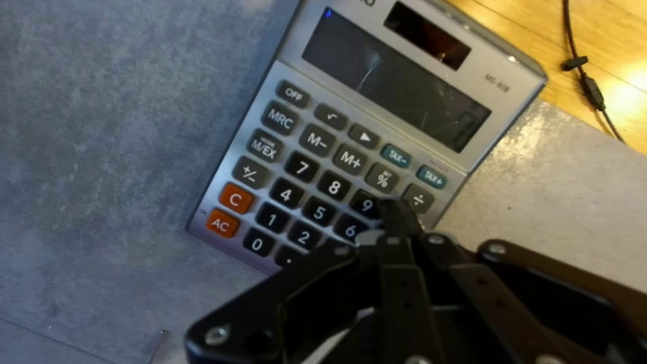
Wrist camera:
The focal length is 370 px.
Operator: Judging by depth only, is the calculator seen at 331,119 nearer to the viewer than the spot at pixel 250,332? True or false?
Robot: false
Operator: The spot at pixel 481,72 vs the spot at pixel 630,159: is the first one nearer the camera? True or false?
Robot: true
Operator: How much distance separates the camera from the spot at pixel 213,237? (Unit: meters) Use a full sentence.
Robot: The estimated depth of the spot at pixel 213,237 from the camera is 0.180 meters.
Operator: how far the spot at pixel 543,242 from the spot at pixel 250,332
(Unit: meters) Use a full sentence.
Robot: The distance of the spot at pixel 543,242 from the spot at pixel 250,332 is about 0.171 meters.
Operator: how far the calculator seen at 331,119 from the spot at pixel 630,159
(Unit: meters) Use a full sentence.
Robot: The distance from the calculator seen at 331,119 to the spot at pixel 630,159 is 0.154 meters.
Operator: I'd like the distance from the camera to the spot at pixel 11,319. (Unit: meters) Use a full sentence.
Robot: The distance from the camera to the spot at pixel 11,319 is 0.196 meters.
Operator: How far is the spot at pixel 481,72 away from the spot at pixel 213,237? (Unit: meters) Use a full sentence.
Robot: The spot at pixel 213,237 lies at a distance from the spot at pixel 481,72 of about 0.143 meters.
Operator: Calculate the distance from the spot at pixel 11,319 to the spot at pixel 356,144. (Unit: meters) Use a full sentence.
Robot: Measured in 3D, the distance from the spot at pixel 11,319 to the spot at pixel 356,144 is 0.202 meters.
